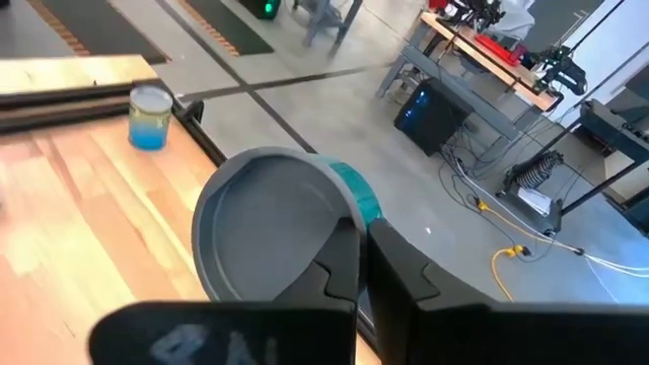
Question: What is the distance between the spot at (201,42) and the blue-sided can at (150,117), measured point to point? Round it. Say it as you would aloud.
Answer: Two hundred twenty-five centimetres

Question: What is the distance between the spot at (560,80) and the spot at (371,151), measured point to point? Round it. Say it as you would aloud.
Answer: One hundred seventy-five centimetres

Question: What is the distance between the spot at (439,183) and the spot at (301,117), measured point to point? Round it. Say it as you would aloud.
Answer: One hundred twenty-three centimetres

Question: What is the distance between the spot at (560,64) and the spot at (520,29), measured point to point? Round it. Say it as you would aloud.
Answer: One hundred three centimetres

Question: Which object has the greater depth, the blue-sided can at (150,117) or the spot at (560,64)?
Answer: The spot at (560,64)

Question: The spot at (520,29) closer than 700 centimetres to the lens?
Answer: Yep

Question: I'd like the distance from the camera to the spot at (371,151). Round it. Say it as you would aloud.
Answer: Two hundred fifty-three centimetres

